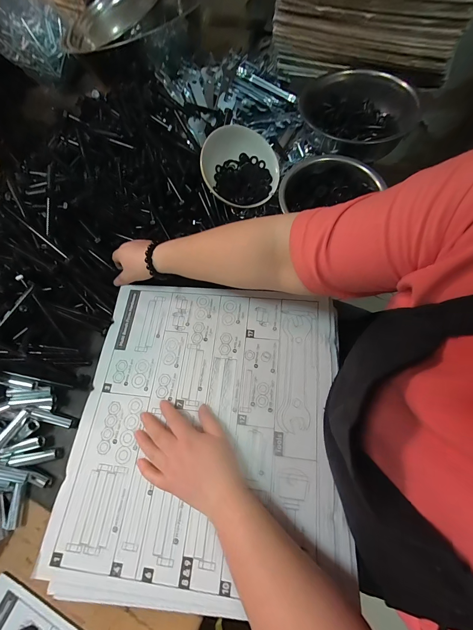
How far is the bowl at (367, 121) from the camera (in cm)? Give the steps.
Edge pixels: (299, 112), (420, 113)
Real span ≈ 23.4 cm
Span in the image = sqrt((420 - 299)^2 + (113 - 112)^2) = 121 px
Focal length ≈ 280 px
Distance = focal length * real span / span in the image = 280 * 23.4 / 121 = 54.1 cm
